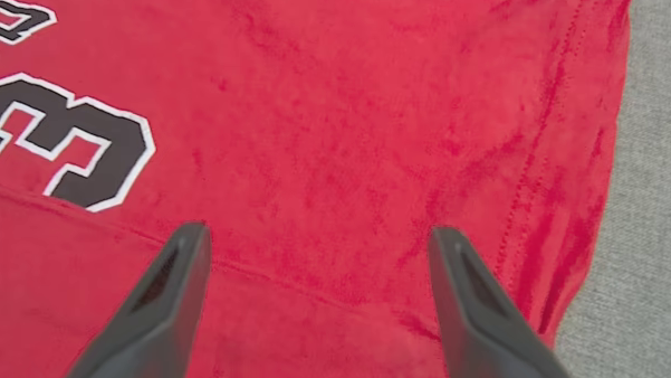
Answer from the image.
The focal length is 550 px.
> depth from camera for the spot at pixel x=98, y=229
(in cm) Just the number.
18.4
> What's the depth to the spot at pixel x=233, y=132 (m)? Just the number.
0.201
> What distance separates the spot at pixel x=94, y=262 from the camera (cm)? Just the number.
17.9
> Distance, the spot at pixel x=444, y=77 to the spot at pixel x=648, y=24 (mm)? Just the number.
90
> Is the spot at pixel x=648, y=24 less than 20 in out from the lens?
Yep.
